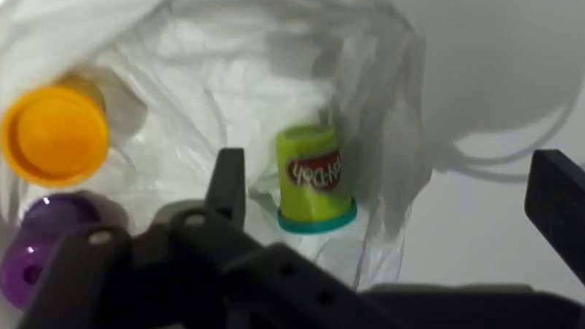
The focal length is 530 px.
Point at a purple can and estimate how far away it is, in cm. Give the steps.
Pixel: (39, 238)
Endpoints: (0, 290), (81, 196)
Size in the image = √((81 - 0)² + (290 - 196)²) = 124 px
Physical size ≈ 6.6 cm
Distance = focal length × physical size / size in the image = 530 × 6.6 / 124 = 28.2 cm
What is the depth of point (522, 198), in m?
0.406
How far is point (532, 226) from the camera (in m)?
0.416
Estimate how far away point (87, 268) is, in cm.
9.8
